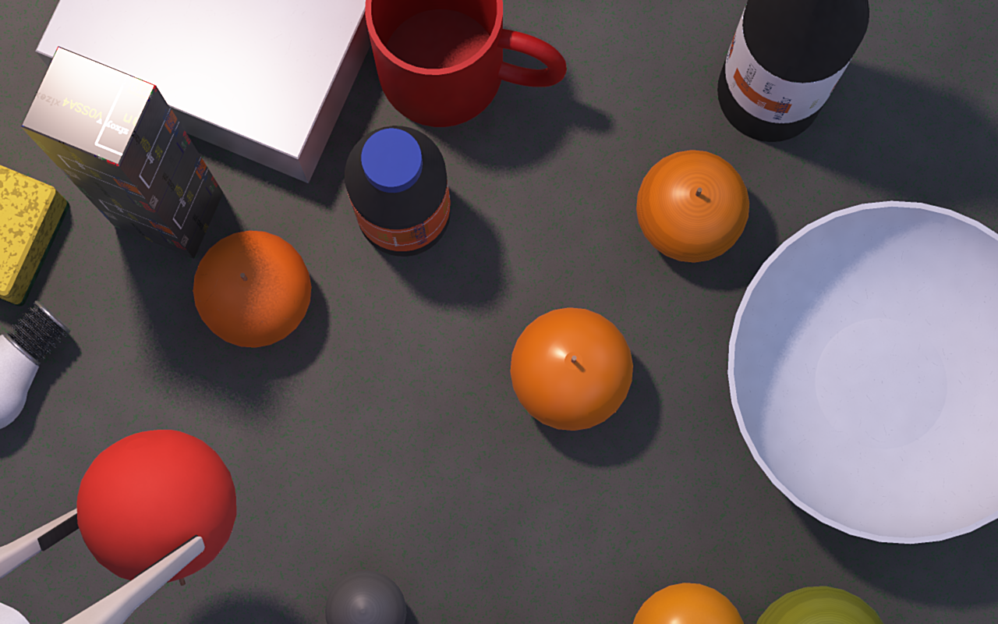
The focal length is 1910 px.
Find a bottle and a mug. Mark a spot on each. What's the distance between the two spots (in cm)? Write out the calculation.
Bottle: at (398, 190), depth ≈ 95.7 cm
Mug: at (447, 46), depth ≈ 107.9 cm
Difference across the image ≈ 9.2 cm
Depth difference = 107.9 - 95.7 = 12.2 cm
Total distance = sqrt(difference across the image^2 + depth difference^2) = sqrt(9.2^2 + 12.2^2) = 15.3 cm
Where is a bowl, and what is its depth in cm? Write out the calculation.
Position in the image: (875, 371)
Edges: (863, 203), (863, 537)
Span in the image = 537 - 203 = 334 px
Physical span ≈ 17.5 cm
Depth = focal length * physical span / span in the image = 1910 * 17.5 / 334 = 100.1 cm
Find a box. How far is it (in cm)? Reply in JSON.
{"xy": [124, 150], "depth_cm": 85.6}
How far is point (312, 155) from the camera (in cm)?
104.8
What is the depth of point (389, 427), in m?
1.046
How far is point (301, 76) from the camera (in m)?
1.022
